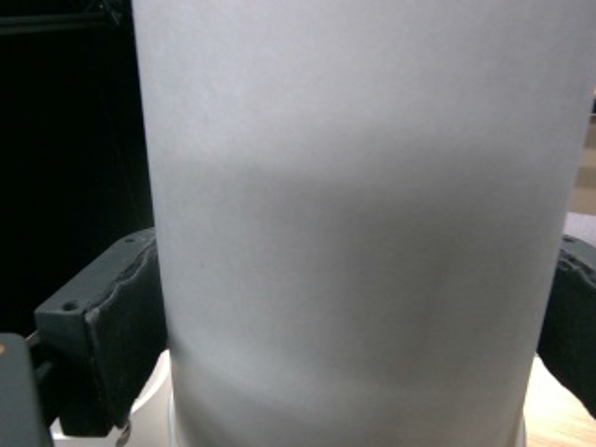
the spot at pixel [64, 202] z distance from camera: 1.210 m.
the spot at pixel [17, 272] depth estimate: 1.117 m.
camera depth of the spot at pixel [13, 244]: 1.093 m.
camera range to the spot at pixel [95, 41]: 1.215 m.
closer one (the spot at pixel [32, 135], the spot at pixel [159, 393]): The spot at pixel [159, 393].
estimated depth of the spot at pixel [53, 220]: 1.186 m.
the spot at pixel [159, 393] / the spot at pixel [95, 41] distance: 1.323 m.
